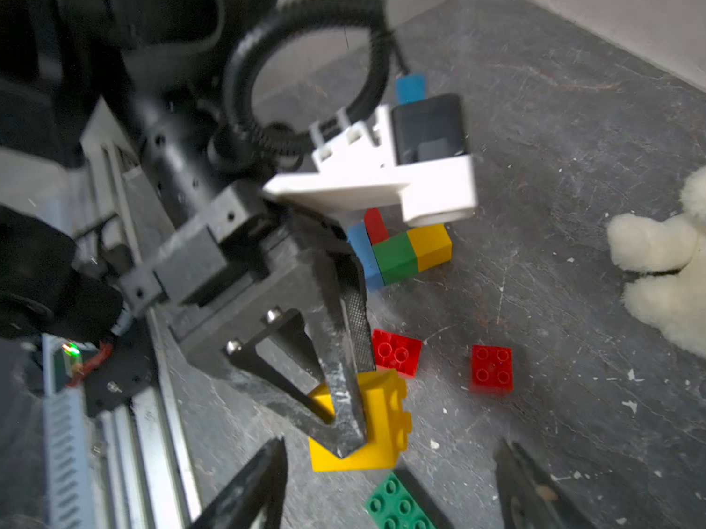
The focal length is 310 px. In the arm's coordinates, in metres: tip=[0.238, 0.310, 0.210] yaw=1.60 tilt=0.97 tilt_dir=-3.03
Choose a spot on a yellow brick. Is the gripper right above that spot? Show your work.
Yellow brick: at (386, 406)
Where the gripper would land: (423, 457)
Error right in the image ≈ -0.009 m
Error up in the image ≈ 0.017 m
Image right, in the arm's axes = (cos(yaw), sin(yaw)) = (cos(1.60), sin(1.60)) = (-0.029, 1.000)
Image up, in the arm's axes = (-sin(yaw), cos(yaw)) = (-1.000, -0.029)
Move = error right · image right + error up · image up = -0.009 · (-0.029, 1.000) + 0.017 · (-1.000, -0.029) = (-0.017, -0.009) m
Target = tip + move = (0.238, 0.310) + (-0.017, -0.009) = (0.221, 0.301) m
Length of the move = √((-0.017)² + (-0.009)²) = 0.019 m
Lined up (within 0.02 m)? 0.019 < 0.02, so yes
